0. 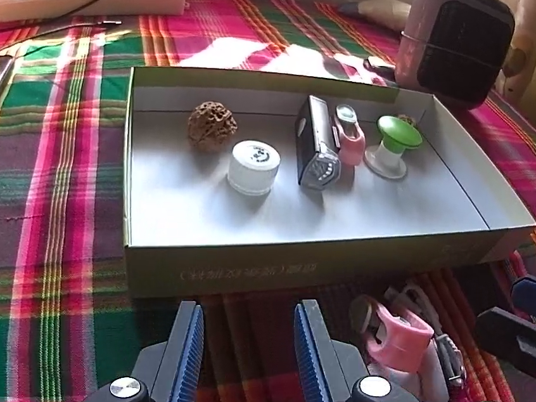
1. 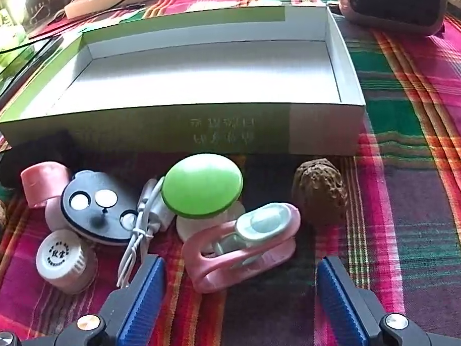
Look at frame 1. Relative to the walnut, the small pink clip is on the left in the image.
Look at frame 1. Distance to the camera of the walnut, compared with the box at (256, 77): closer.
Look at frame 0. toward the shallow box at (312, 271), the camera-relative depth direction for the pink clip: closer
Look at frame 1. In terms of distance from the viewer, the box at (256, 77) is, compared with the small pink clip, farther.
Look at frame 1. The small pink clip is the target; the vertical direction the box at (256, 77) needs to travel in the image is down.
